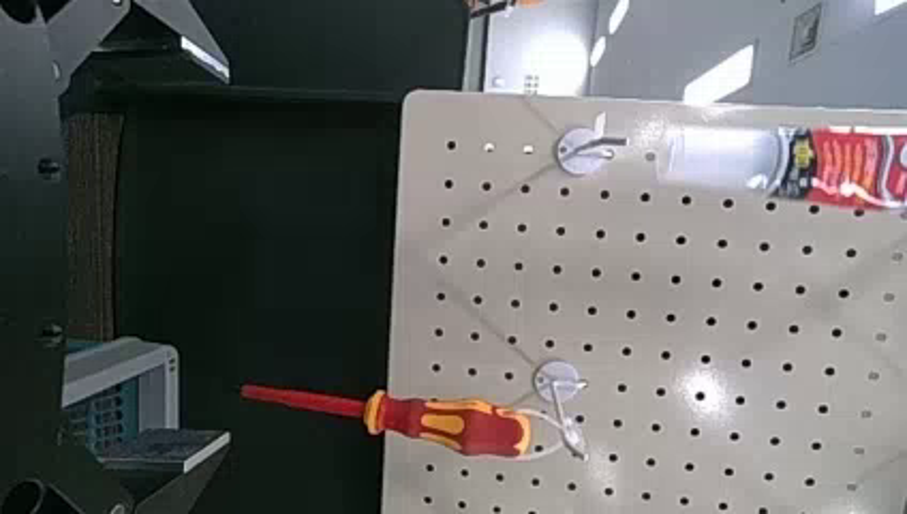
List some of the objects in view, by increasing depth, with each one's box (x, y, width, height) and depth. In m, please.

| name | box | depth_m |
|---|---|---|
| red and yellow screwdriver | [242, 386, 289, 72] | 0.272 |
| metal pegboard hook | [554, 114, 75, 62] | 0.338 |
| white pegboard | [383, 92, 524, 422] | 0.347 |
| metal pegboard hook | [533, 360, 55, 100] | 0.360 |

